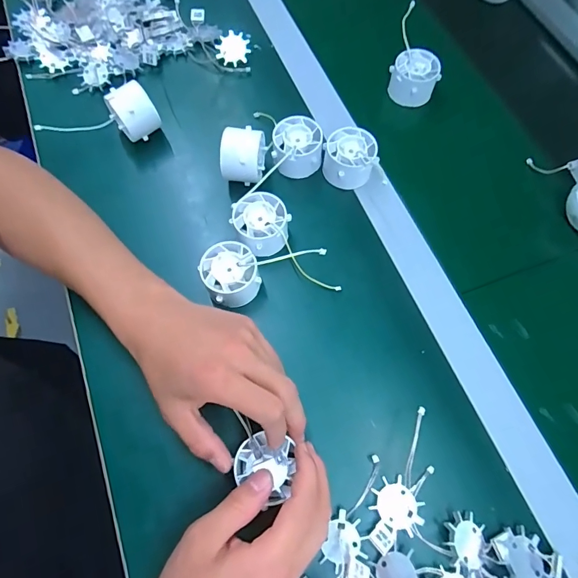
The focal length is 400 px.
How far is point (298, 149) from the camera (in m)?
0.398
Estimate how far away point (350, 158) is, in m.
0.392
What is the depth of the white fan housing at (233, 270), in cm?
36.2
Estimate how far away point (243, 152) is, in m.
0.385
